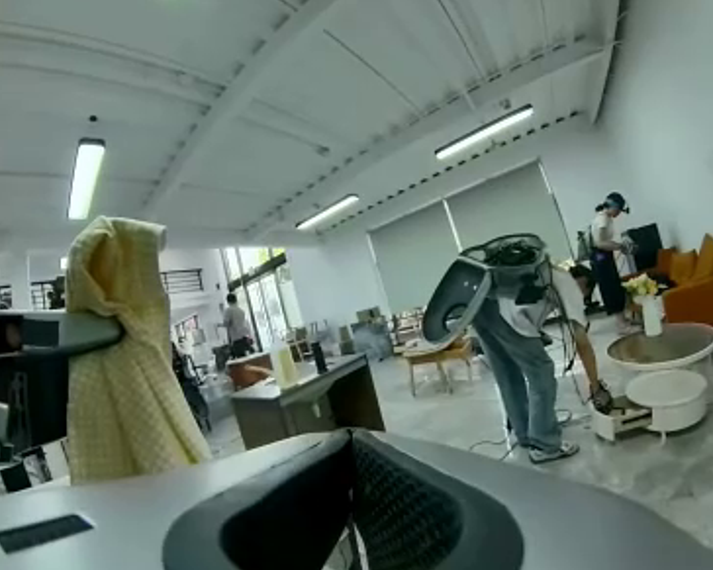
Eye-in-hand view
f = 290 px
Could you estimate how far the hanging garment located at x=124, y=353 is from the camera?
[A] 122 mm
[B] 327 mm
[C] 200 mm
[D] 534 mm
[C]
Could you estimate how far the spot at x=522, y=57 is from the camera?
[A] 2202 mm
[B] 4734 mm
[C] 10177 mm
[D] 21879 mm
[A]
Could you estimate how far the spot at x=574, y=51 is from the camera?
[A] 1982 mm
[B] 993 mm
[A]
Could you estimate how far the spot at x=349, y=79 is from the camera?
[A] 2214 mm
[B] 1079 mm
[A]
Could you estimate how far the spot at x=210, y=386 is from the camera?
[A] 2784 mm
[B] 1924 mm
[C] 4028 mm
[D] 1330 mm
[C]
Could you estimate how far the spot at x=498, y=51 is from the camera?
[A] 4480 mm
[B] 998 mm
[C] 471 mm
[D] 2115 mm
[D]
